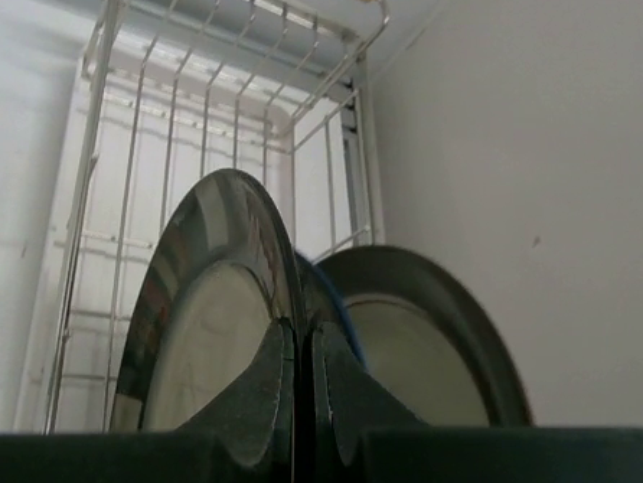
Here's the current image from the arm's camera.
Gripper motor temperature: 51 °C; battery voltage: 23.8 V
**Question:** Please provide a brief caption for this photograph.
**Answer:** Gripper before plates in a wire rack

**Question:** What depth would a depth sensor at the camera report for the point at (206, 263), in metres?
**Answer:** 0.218 metres.

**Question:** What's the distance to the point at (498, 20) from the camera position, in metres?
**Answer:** 0.508 metres.

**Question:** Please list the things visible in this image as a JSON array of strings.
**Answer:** ["gripper fingers", "plates", "white wire rack", "wall"]

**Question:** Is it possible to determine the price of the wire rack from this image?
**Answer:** No, the price of the rack cannot be determined from the photograph.

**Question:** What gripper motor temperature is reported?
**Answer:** 51 °C

